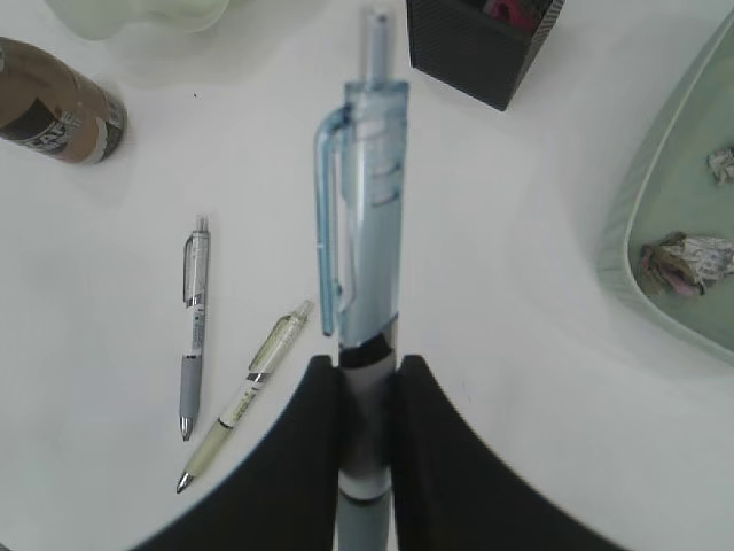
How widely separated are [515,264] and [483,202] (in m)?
0.045

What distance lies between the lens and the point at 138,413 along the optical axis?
38.3 centimetres

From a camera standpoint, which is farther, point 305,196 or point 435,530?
point 305,196

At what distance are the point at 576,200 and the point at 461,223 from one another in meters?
0.074

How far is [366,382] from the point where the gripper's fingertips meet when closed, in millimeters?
12

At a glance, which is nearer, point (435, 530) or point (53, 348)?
point (435, 530)

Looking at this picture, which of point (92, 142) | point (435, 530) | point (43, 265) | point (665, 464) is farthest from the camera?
point (43, 265)

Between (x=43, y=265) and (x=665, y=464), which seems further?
(x=43, y=265)

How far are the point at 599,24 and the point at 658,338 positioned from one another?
0.205m

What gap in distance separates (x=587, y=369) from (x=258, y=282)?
0.219m

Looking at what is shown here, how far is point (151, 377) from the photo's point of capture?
0.384m

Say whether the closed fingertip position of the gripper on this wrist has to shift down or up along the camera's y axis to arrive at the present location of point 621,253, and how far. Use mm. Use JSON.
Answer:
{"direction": "up", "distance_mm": 26}

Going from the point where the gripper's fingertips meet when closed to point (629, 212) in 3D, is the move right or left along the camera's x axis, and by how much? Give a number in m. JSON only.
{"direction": "right", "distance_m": 0.127}

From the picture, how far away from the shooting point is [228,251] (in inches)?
15.17

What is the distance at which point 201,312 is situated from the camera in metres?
0.377

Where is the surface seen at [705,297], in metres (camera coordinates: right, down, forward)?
(0.202, 0.026, 0.341)

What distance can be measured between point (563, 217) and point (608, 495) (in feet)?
0.563

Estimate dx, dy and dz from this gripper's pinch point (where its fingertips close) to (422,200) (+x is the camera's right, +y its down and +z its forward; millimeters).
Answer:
(37, -61, 252)

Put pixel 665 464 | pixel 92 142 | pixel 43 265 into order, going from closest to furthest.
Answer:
pixel 665 464 → pixel 92 142 → pixel 43 265

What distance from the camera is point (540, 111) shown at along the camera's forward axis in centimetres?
37.0

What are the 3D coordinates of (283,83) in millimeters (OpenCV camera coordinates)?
(-59, -119, 393)

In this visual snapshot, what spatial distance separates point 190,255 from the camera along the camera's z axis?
37.9cm

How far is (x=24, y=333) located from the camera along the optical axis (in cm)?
39.9

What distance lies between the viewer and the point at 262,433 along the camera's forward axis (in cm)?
37.2

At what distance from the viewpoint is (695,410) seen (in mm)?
343

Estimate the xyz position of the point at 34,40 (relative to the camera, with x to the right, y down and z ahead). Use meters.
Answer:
(-0.247, -0.157, 0.418)

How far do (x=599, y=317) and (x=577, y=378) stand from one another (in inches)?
1.58
